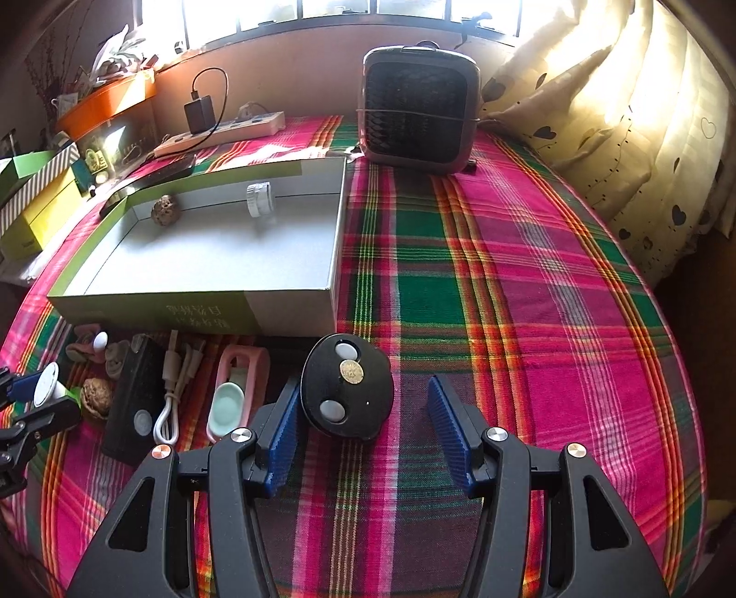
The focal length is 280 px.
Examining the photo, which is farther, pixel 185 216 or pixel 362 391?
pixel 185 216

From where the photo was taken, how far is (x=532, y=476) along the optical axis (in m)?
0.06

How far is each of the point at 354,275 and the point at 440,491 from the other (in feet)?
0.41

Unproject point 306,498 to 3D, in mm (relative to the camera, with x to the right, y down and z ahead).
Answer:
(-24, 77, 94)

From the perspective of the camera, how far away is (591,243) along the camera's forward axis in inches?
8.09

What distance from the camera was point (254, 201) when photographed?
0.618ft

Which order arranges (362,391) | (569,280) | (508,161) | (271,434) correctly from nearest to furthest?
(271,434)
(362,391)
(569,280)
(508,161)

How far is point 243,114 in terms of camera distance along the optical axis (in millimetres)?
366

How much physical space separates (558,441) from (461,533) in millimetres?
65

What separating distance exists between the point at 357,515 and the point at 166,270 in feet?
0.66

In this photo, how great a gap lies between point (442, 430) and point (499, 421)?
4.0 centimetres

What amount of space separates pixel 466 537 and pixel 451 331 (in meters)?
0.10

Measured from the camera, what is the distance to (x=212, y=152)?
344mm

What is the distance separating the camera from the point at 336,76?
402mm

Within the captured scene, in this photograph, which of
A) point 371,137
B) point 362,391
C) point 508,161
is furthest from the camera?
point 508,161

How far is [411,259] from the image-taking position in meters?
0.18

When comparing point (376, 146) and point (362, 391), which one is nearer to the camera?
point (362, 391)

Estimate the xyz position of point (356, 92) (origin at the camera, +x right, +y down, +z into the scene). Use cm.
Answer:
(-1.9, -41.2, 42.6)

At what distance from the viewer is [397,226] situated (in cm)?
20.2

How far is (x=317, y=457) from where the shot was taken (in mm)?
106

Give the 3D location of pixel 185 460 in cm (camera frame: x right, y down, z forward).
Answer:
(-5.5, 4.6, 6.4)

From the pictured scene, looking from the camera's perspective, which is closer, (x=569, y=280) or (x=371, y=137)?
(x=569, y=280)

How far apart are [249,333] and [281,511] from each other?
87mm
